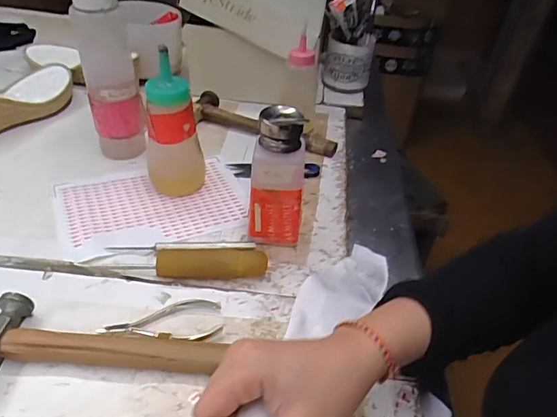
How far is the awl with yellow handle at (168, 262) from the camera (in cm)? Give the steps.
Edge pixels: (91, 266), (268, 266)
True size ≈ 17.1 cm
Size in pixels = 268 - 91 = 177 px
Focal length ≈ 450 px
Distance from the camera = focal length · true size / size in pixels = 450 · 17.1 / 177 = 43.5 cm
